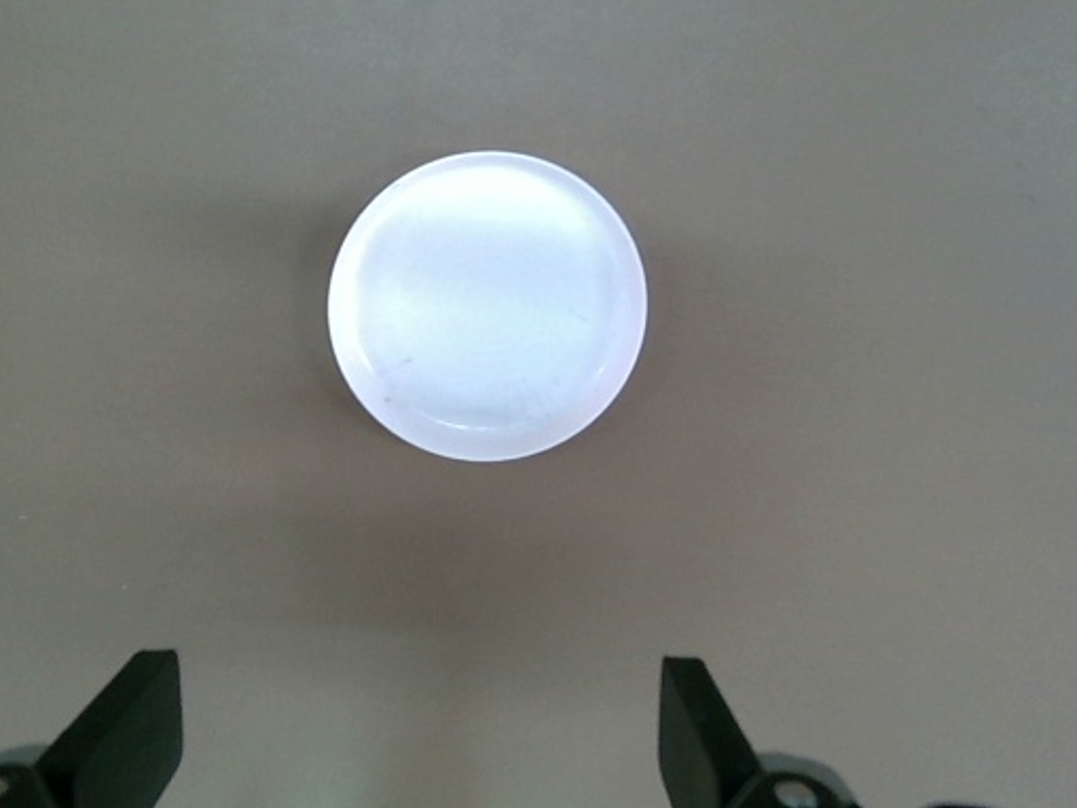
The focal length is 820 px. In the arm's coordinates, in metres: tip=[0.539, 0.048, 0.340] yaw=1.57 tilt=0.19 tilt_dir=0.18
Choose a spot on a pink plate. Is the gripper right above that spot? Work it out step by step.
Pink plate: at (487, 309)
Where the gripper would land: (436, 309)
Error right in the picture ≈ 0.030 m
Error up in the picture ≈ -0.001 m
Picture right, in the arm's axes = (cos(yaw), sin(yaw)) = (cos(1.57), sin(1.57)) = (0.001, 1.000)
Picture up, in the arm's axes = (-sin(yaw), cos(yaw)) = (-1.000, 0.001)
Move = error right · picture right + error up · picture up = 0.030 · (0.001, 1.000) + (-0.001) · (-1.000, 0.001) = (0.001, 0.030) m
Goal = tip + move = (0.539, 0.048) + (0.001, 0.030) = (0.540, 0.078) m
Distance to move = √(0.001² + 0.030²) = 0.030 m
Lined up (within 0.02 m)? 0.030 ≥ 0.02, so no
